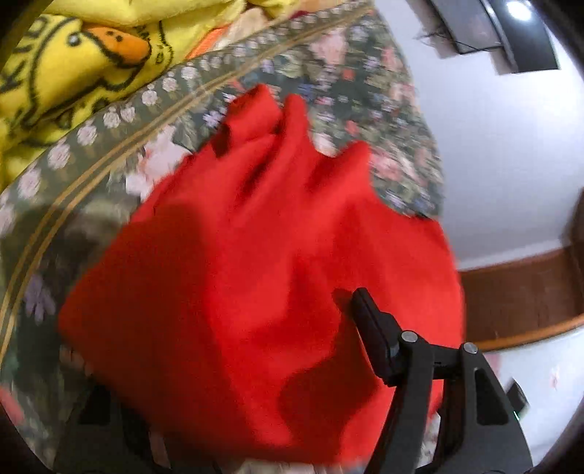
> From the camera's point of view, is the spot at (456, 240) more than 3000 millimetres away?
nope
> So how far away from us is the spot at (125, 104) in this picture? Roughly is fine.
Maybe 82 millimetres.
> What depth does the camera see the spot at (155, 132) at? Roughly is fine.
Roughly 103 millimetres from the viewpoint.
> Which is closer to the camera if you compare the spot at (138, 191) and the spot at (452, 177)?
the spot at (138, 191)
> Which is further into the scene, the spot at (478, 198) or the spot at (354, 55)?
The spot at (478, 198) is further.
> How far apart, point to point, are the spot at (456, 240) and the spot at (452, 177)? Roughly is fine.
Roughly 690 millimetres.
